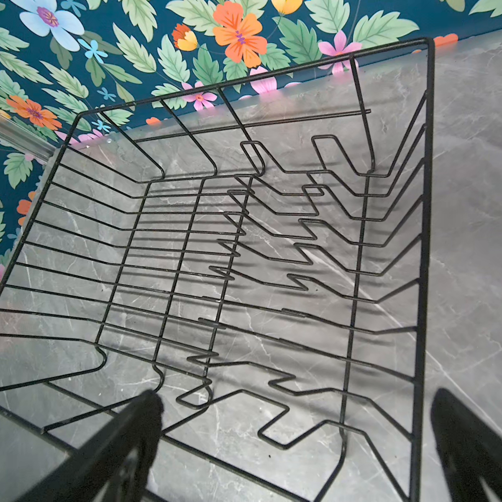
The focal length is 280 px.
how far from the dish rack located at x=216, y=270 are the gripper tips right now
Tell me briefly. About 273 mm.
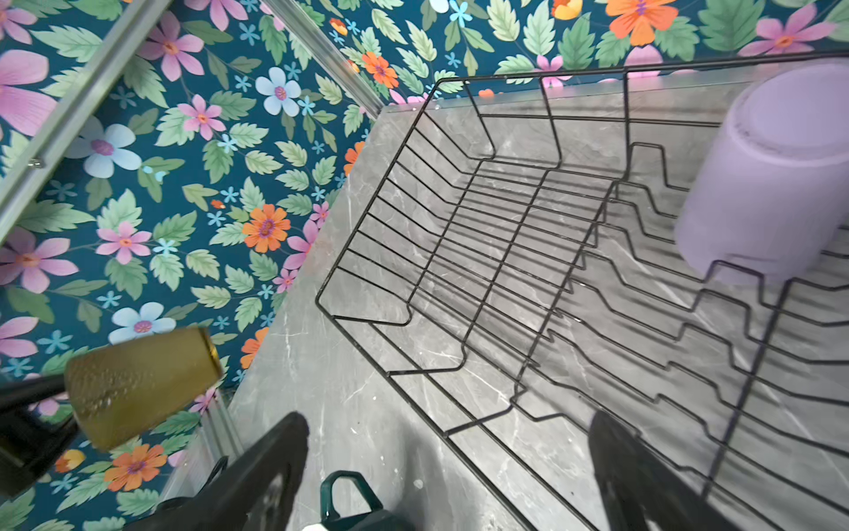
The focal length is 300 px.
how far from the lilac tumbler located at x=765, y=211 are the gripper tips right now
Tell me briefly. About 211 mm.
